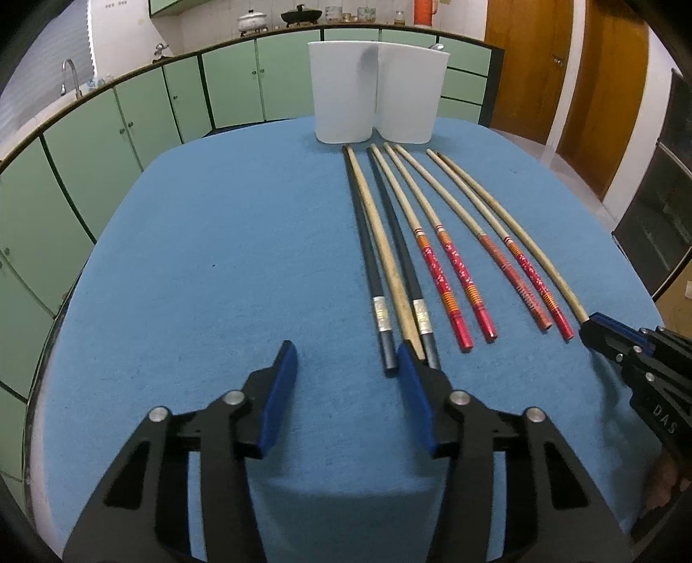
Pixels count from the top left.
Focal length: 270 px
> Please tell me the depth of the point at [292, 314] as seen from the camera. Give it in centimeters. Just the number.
13.7
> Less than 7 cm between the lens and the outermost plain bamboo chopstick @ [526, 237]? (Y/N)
N.
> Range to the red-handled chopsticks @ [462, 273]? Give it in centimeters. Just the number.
15.0
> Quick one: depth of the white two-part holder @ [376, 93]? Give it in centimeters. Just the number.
23.3
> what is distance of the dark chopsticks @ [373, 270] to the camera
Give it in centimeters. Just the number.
15.1
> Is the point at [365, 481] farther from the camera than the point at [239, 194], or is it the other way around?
point at [239, 194]
